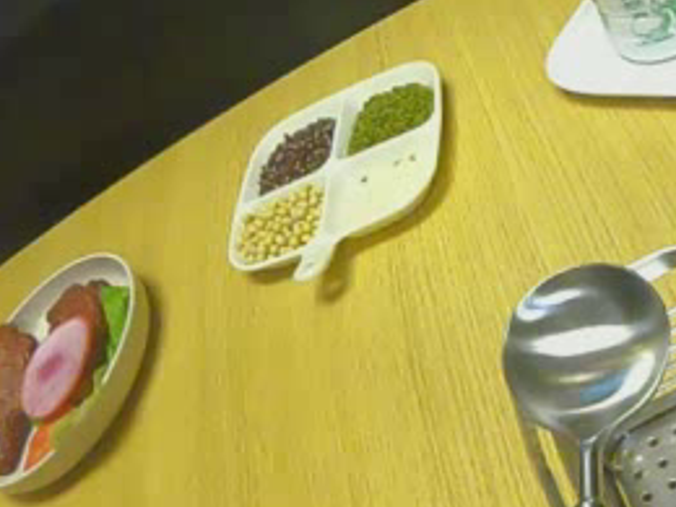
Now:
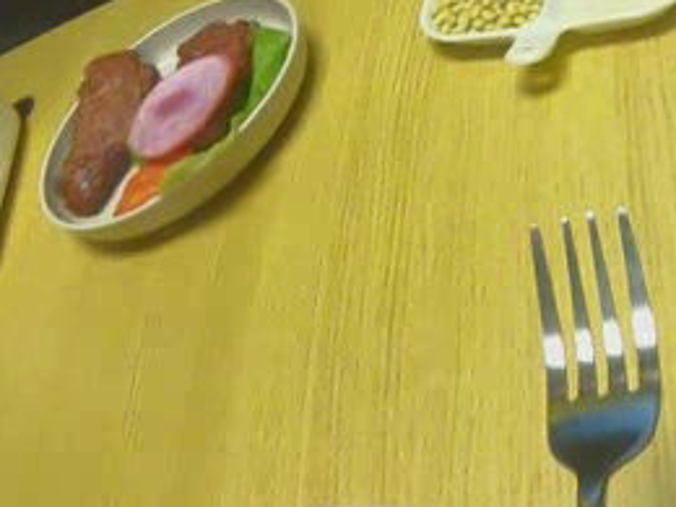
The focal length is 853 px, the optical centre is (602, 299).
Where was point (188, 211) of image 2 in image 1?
[82, 457]
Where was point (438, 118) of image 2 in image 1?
[259, 338]
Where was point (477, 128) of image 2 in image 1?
[290, 340]
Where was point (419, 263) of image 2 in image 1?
[264, 463]
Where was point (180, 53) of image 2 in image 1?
[49, 319]
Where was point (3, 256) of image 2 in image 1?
out of view
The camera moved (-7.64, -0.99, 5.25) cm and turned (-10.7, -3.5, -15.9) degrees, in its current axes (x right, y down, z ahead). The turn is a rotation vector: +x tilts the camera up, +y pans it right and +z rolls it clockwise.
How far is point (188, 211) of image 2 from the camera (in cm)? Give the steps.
In image 1: (82, 457)
Lens distortion: too large to triangulate
Depth by eye ≈ 44.0 cm
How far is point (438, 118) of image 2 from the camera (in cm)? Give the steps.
In image 1: (259, 338)
Lens distortion: too large to triangulate
Depth by eye ≈ 42.3 cm
